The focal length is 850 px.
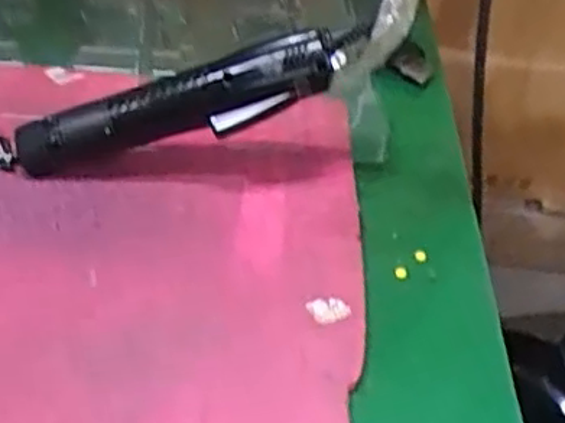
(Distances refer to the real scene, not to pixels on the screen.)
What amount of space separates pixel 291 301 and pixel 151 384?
94mm

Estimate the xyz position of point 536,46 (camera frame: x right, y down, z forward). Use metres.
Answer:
(0.381, -0.247, 1.287)

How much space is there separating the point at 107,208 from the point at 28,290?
79 millimetres

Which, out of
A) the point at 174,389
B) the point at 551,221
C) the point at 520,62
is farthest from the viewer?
the point at 551,221

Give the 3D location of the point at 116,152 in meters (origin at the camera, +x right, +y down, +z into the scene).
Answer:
(-0.104, -0.037, 0.525)

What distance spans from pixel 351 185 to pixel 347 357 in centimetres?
14.2

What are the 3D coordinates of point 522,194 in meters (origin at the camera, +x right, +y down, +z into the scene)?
(0.419, -0.030, 1.500)

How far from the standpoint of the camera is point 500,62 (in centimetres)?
127.6

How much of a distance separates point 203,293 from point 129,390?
72mm

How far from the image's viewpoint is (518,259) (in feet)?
5.240

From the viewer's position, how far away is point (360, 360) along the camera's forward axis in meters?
0.445

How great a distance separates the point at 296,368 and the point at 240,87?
16.8 centimetres

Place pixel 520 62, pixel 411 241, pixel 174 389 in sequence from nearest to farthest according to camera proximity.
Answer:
pixel 174 389 → pixel 411 241 → pixel 520 62

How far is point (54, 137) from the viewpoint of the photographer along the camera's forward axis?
517 mm

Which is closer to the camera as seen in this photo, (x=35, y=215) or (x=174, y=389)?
(x=174, y=389)

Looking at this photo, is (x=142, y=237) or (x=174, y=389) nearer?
(x=174, y=389)

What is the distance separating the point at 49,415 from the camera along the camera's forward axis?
0.404m

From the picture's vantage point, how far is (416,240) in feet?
1.754

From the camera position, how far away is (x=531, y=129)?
1.394m

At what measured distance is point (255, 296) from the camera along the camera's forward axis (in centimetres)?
47.7

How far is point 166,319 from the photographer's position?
455 mm

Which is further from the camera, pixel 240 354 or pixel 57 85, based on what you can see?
pixel 57 85

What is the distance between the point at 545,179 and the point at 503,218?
10.6 centimetres
